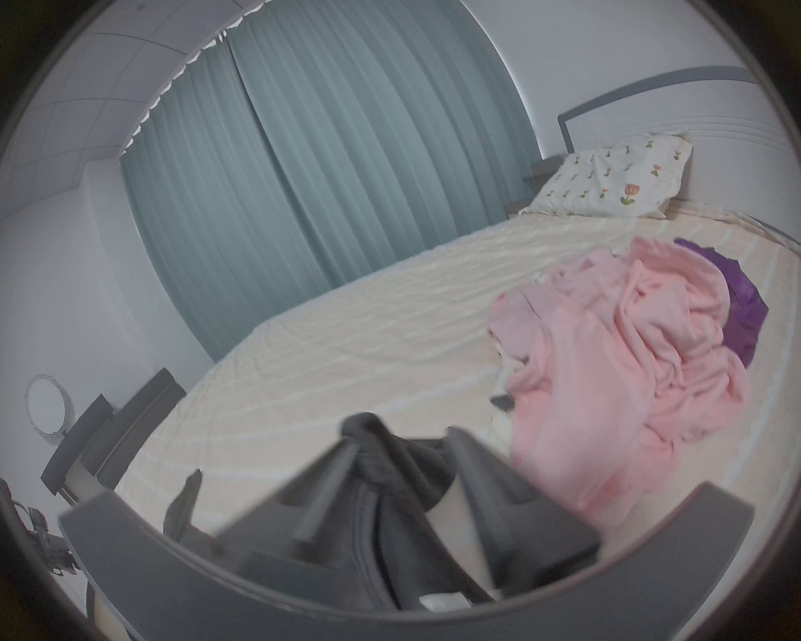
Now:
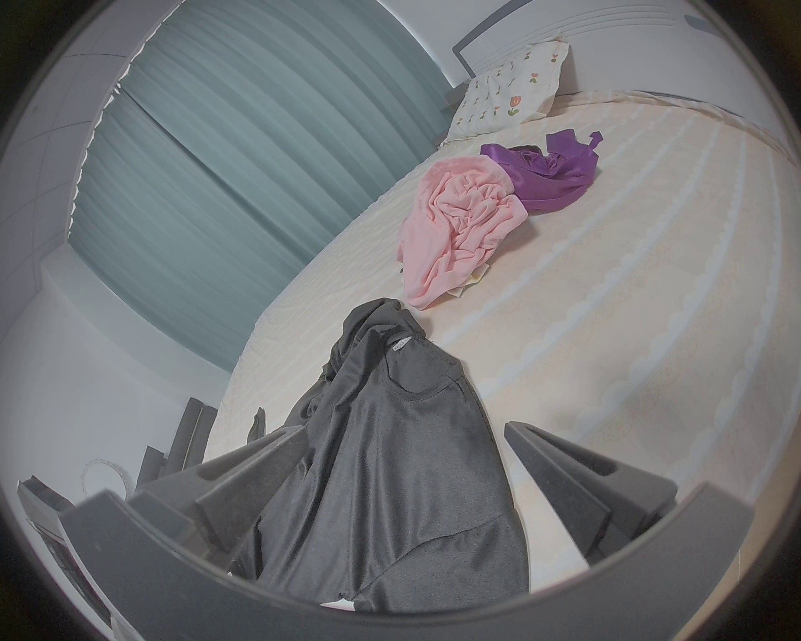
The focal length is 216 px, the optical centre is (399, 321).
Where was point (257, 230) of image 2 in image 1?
[296, 232]
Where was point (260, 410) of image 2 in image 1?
[198, 473]
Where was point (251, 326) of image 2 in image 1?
[253, 326]
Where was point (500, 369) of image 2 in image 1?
out of view
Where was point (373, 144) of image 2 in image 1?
[447, 189]
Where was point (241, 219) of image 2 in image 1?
[285, 215]
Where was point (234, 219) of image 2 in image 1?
[277, 212]
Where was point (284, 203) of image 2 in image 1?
[334, 217]
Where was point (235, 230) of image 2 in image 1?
[274, 224]
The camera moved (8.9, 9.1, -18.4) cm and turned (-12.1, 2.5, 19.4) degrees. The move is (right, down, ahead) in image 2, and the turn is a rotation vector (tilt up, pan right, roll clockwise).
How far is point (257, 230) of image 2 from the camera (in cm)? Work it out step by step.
Same point in image 1: (296, 232)
Lens distortion: too large to triangulate
Estimated depth ≈ 131.7 cm
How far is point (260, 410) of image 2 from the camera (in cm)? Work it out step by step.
Same point in image 1: (198, 473)
Lens distortion: too large to triangulate
Estimated depth ≈ 47.5 cm
